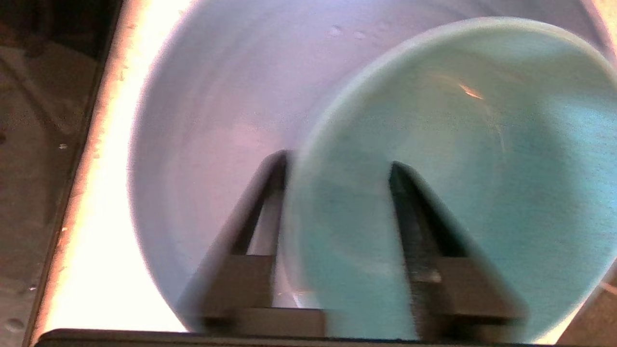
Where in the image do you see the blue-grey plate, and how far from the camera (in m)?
(217, 96), 0.125 m

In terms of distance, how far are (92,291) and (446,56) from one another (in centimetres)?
18.0

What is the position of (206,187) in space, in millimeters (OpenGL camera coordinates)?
(-41, -4, -125)

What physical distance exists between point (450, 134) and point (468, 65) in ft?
0.09

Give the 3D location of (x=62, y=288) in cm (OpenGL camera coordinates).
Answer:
(-10.8, -4.8, -13.5)

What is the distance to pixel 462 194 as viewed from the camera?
14.2cm

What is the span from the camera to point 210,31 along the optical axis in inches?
4.76

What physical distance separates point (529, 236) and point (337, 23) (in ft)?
0.41

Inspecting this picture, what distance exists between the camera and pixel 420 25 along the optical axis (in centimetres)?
12.5

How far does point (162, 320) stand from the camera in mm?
146

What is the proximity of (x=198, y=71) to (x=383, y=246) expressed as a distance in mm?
107

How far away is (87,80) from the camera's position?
0.392ft

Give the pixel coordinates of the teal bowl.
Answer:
(458,121)

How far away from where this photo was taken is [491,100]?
12.7 centimetres

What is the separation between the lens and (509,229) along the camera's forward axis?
0.465 ft

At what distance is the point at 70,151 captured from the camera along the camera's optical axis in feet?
0.41
